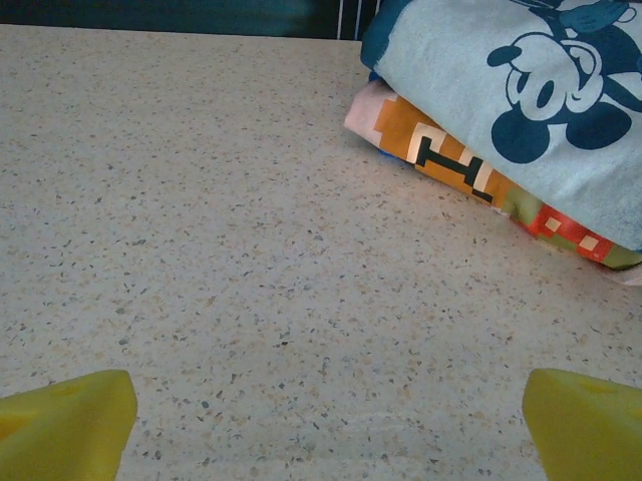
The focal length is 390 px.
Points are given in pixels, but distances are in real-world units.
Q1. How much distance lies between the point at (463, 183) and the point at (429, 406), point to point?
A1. My estimate is 0.142m.

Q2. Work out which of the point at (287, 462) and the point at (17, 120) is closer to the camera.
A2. The point at (287, 462) sits closer.

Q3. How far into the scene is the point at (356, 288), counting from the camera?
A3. 0.209m or so.

